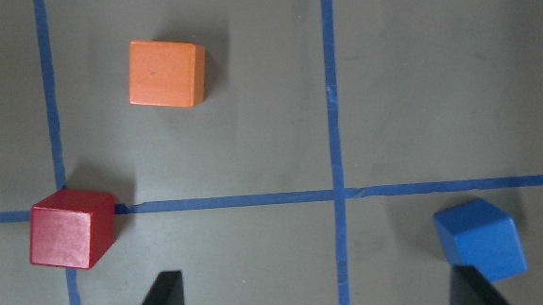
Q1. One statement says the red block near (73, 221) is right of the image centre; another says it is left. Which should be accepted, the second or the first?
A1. the second

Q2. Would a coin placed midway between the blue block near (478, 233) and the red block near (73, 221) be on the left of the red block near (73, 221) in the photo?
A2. no

